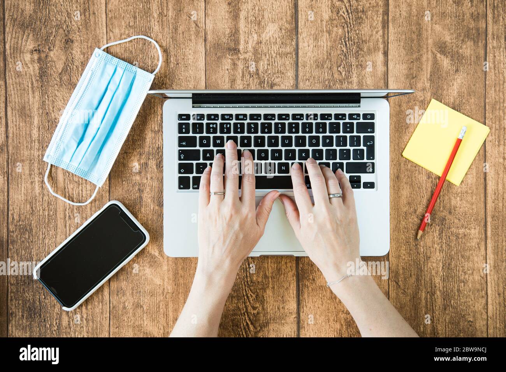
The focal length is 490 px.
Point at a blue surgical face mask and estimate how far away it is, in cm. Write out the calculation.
Location: (99, 117)
Opposite edges: (59, 196), (139, 35)
Size in pixels = √((139 - 59)² + (196 - 35)²) = 180 px
Physical size ≈ 25.6 cm
Distance = focal length × physical size / size in pixels = 490 × 25.6 / 180 = 69.7 cm
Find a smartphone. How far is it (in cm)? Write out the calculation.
Location: (92, 255)
Opposite edges: (50, 291), (134, 217)
Size in pixels = √((134 - 50)² + (291 - 217)²) = 112 px
Physical size ≈ 15.8 cm
Distance = focal length × physical size / size in pixels = 490 × 15.8 / 112 = 69.1 cm
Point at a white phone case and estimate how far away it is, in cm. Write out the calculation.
Location: (116, 269)
Opposite edges: (37, 279), (134, 217)
Size in pixels = √((134 - 37)² + (279 - 217)²) = 115 px
Physical size ≈ 16.2 cm
Distance = focal length × physical size / size in pixels = 490 × 16.2 / 115 = 69.0 cm
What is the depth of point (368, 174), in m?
0.65
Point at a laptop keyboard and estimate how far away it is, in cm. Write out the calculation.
Location: (279, 144)
Opposite edges: (177, 144), (373, 144)
Size in pixels = 373 - 177 = 196 px
Physical size ≈ 26.1 cm
Distance = focal length × physical size / size in pixels = 490 × 26.1 / 196 = 65.2 cm
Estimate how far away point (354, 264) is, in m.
0.66
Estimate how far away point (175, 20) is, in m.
0.70
